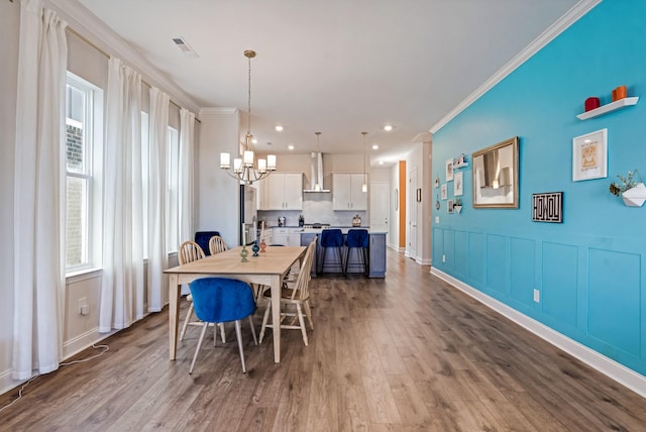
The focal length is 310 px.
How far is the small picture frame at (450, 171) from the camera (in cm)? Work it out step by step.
Edge pixels: (449, 159), (449, 180)
True size ≈ 38.0 cm
Size in pixels = 180 − 159 = 21 px
Depth = focal length × true size / size in pixels = 310 × 38.0 / 21 = 561.0 cm
